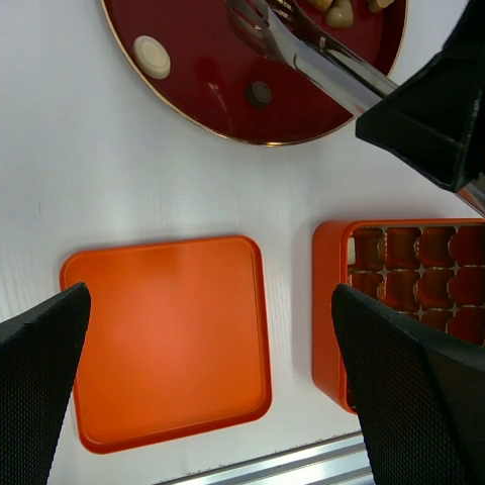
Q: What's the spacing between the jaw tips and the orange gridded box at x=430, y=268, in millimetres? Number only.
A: 325
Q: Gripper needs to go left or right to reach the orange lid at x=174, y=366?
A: left
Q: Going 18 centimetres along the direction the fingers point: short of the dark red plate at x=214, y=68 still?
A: yes
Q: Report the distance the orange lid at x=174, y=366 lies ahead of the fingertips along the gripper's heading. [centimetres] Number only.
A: 7.1
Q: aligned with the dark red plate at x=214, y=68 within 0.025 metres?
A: no
